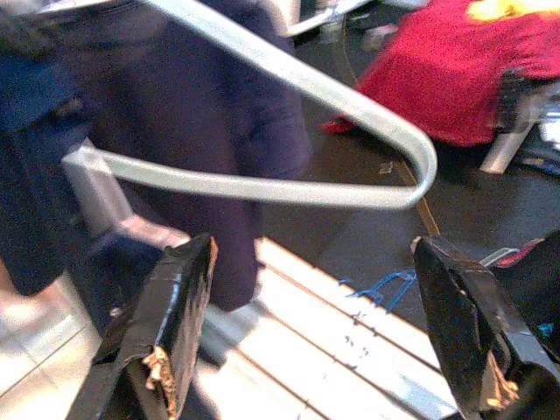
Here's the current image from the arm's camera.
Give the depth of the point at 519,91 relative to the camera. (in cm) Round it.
92 centimeters
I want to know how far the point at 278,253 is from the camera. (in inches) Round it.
41 inches
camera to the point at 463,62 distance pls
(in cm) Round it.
106 centimeters
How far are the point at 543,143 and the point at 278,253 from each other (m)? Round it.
1.04 meters
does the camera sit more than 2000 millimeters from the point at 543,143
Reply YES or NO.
NO
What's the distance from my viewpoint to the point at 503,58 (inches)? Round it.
40 inches
